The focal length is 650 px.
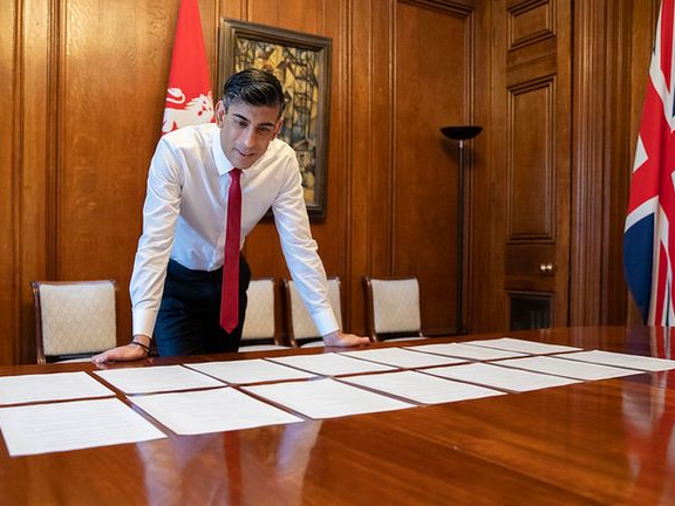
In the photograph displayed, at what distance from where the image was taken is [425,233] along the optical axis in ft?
16.8

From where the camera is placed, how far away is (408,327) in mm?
4640

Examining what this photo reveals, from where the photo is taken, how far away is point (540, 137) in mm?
4756

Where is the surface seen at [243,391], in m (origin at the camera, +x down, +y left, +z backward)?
(0.28, 0.19, -1.30)

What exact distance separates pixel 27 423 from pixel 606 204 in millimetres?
3975

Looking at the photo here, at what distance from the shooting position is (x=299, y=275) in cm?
254

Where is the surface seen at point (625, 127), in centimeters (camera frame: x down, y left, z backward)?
(-81, -184, -432)

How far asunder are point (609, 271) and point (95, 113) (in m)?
3.34

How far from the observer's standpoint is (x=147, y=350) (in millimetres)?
1824

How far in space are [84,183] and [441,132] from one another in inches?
108

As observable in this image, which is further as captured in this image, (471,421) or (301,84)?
(301,84)

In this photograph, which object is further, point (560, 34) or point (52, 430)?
point (560, 34)

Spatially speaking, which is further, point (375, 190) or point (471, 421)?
point (375, 190)

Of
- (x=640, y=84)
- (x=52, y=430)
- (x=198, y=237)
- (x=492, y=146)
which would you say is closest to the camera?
(x=52, y=430)

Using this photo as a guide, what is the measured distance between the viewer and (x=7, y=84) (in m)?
3.51

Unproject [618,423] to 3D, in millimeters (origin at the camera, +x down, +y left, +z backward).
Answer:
(280, -459, -1104)

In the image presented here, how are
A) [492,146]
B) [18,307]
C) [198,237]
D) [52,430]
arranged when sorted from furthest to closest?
[492,146] → [18,307] → [198,237] → [52,430]

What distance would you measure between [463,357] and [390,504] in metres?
1.17

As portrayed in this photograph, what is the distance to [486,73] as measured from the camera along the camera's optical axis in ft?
17.0

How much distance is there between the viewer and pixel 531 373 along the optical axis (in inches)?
63.0

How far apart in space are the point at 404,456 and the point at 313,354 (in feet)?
3.22

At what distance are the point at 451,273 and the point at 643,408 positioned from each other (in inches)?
160

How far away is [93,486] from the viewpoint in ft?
2.47
